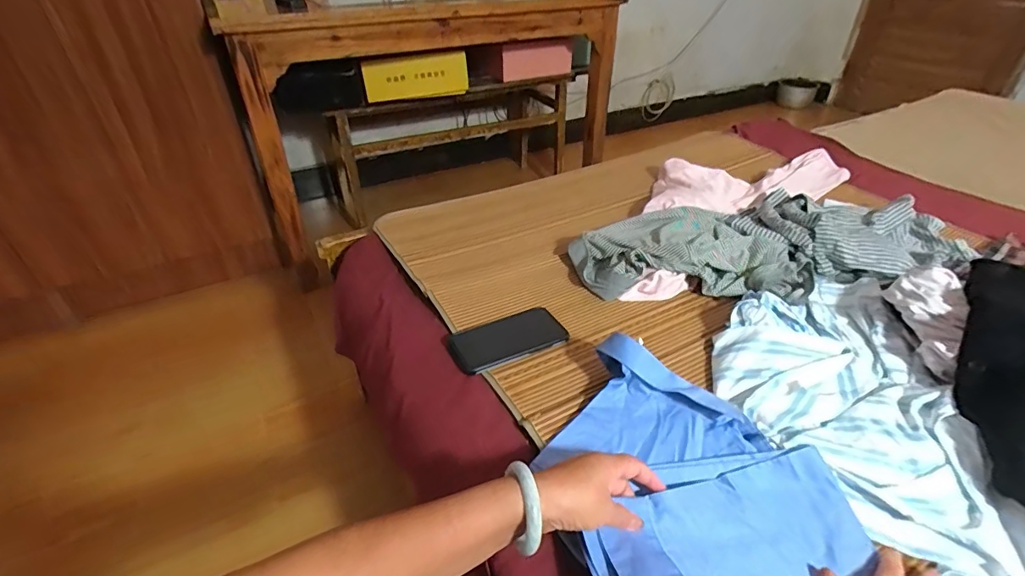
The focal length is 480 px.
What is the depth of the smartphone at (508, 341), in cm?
67.9
